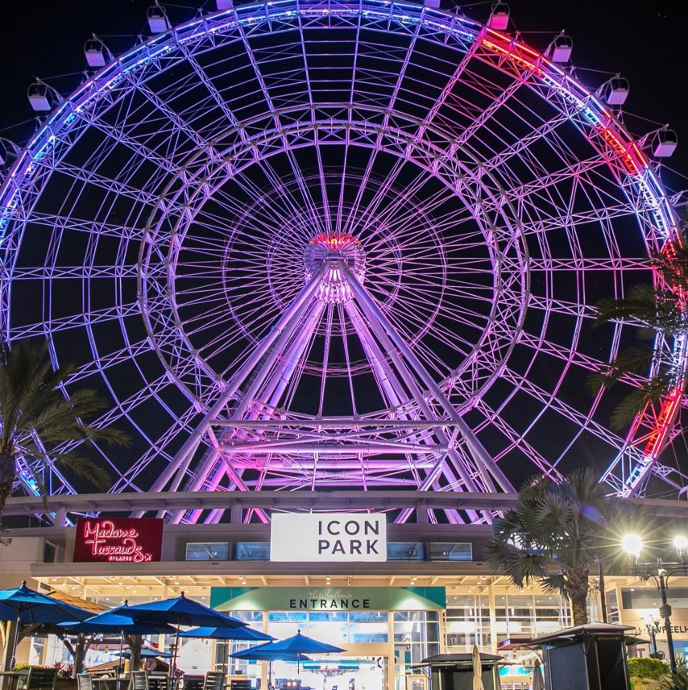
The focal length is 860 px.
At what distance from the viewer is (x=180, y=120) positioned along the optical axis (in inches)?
1182

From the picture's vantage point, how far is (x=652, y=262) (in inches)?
765

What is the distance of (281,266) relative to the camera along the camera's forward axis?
30556mm

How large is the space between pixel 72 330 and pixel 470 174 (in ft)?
48.9

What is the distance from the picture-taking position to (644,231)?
30290 millimetres

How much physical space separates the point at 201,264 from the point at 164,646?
524 inches

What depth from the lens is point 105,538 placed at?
29.1 meters

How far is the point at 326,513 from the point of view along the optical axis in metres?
28.6

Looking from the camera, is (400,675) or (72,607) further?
(400,675)

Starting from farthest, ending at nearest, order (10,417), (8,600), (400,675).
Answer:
(400,675), (10,417), (8,600)

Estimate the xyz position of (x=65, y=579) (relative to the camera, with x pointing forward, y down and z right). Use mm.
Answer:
(29245, 8042, -9531)

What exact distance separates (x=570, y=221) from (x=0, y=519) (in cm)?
2104

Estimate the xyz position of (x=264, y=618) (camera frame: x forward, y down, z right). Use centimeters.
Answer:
(2950, 943, -274)

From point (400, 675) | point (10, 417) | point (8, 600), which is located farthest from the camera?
point (400, 675)

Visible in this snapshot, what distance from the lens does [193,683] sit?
801 inches

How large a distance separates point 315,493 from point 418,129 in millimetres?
13619

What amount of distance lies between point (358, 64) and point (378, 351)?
10110mm

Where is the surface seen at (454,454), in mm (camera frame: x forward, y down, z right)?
(31665, 4016, 4070)

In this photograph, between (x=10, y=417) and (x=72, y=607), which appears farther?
(x=10, y=417)

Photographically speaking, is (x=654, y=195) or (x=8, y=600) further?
(x=654, y=195)

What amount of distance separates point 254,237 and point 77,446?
29.9ft

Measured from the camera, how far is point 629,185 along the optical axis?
30468 millimetres

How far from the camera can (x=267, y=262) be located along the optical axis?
30318 mm
